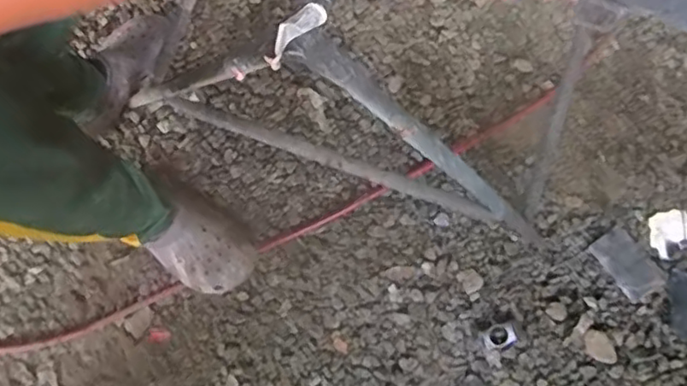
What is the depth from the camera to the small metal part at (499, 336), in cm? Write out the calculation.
Edges: (482, 336), (517, 336)
Real span across the line of sight ≈ 5.8 cm
Span in pixels = 517 - 482 = 35 px
Focal length ≈ 630 px
Depth = focal length · real span / span in pixels = 630 · 5.8 / 35 = 104.4 cm
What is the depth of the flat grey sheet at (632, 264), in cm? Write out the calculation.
Edges: (604, 234), (652, 293)
Real span across the line of sight ≈ 13.0 cm
Span in pixels = √((652 - 604)² + (293 - 234)²) = 76 px
Depth = focal length · real span / span in pixels = 630 · 13.0 / 76 = 107.8 cm
